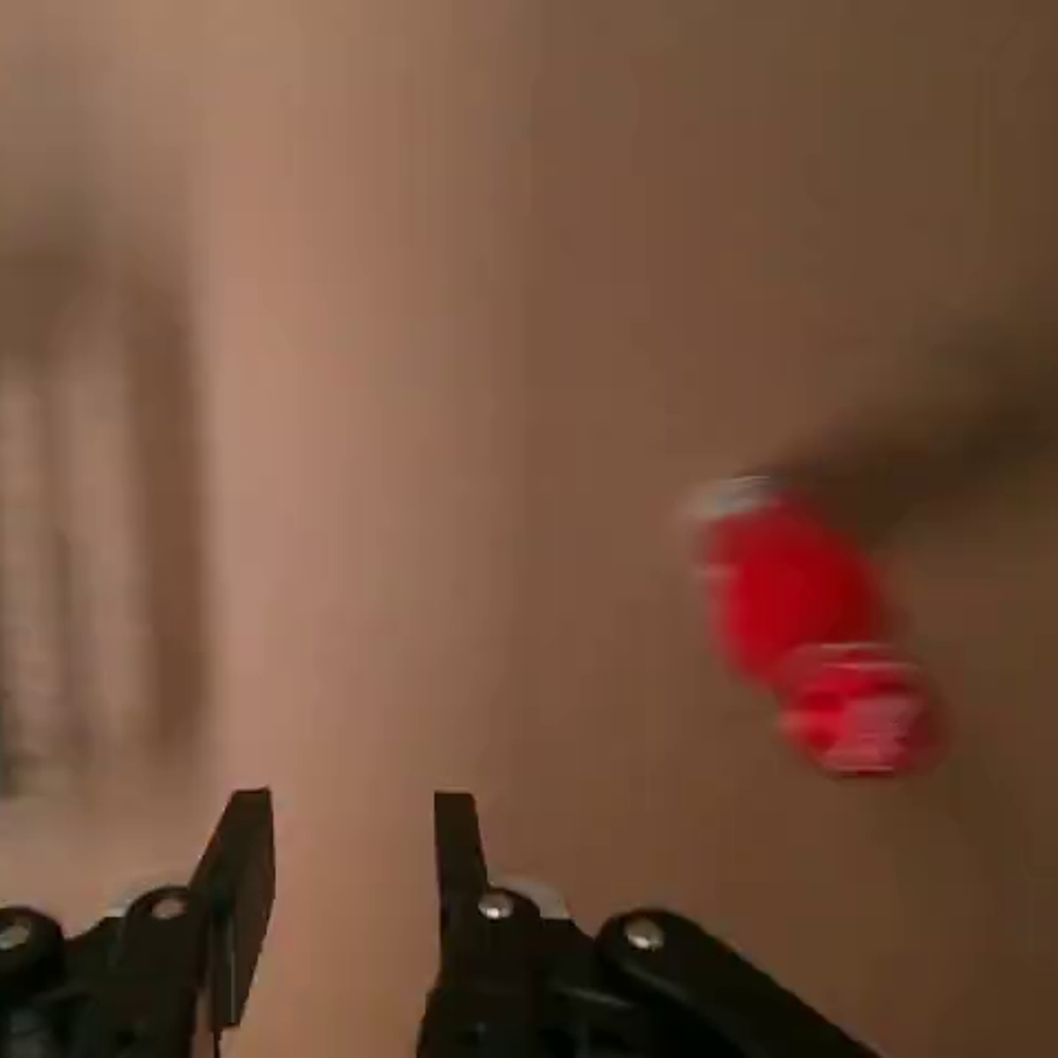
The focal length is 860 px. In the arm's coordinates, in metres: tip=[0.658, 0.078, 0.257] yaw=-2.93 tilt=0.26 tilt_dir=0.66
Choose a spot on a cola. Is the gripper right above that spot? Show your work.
Cola: at (807, 640)
Going straight down, the gripper lands at: (514, 530)
Offset right in the picture ~ 0.098 m
Offset up in the picture ~ 0.004 m
Picture right, in the arm's axes = (cos(yaw), sin(yaw)) = (cos(-2.93), sin(-2.93)) = (-0.978, -0.210)
Picture up, in the arm's axes = (-sin(yaw), cos(yaw)) = (0.210, -0.978)
Move = offset right * picture right + offset up * picture up = 0.098 * (-0.978, -0.210) + 0.004 * (0.210, -0.978) = (-0.095, -0.024) m
New position = tip + move = (0.658, 0.078) + (-0.095, -0.024) = (0.563, 0.054) m
Distance to move = sqrt((-0.095)**2 + (-0.024)**2) = 0.098 m
Lined up (within 0.02 m)? 0.098 >= 0.02, so no
